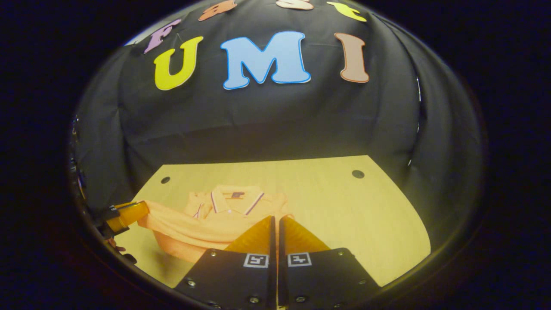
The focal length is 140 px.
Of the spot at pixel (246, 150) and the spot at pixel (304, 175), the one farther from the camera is the spot at pixel (246, 150).
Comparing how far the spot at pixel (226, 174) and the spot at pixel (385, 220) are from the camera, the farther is the spot at pixel (226, 174).
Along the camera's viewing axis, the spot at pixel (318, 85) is 17 in out.
